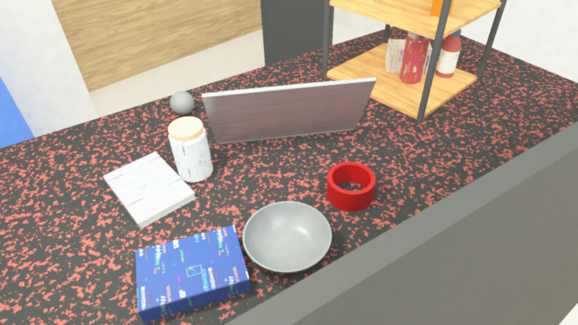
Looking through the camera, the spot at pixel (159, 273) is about 636 millimeters away.
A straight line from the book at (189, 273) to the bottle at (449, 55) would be 890 millimeters long.
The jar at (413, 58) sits 1057 millimeters from the camera.
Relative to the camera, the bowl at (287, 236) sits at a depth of 724 millimeters.
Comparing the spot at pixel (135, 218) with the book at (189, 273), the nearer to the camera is the book at (189, 273).
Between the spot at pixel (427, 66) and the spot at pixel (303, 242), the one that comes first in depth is the spot at pixel (303, 242).
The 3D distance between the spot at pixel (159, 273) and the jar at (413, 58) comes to 826 millimeters.
